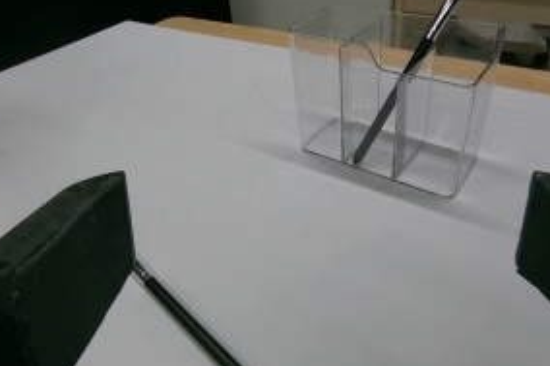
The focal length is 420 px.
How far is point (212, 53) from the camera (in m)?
0.539
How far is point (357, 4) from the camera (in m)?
1.552
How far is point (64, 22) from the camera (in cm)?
122.4
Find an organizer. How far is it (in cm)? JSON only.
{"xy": [353, 43], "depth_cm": 25.9}
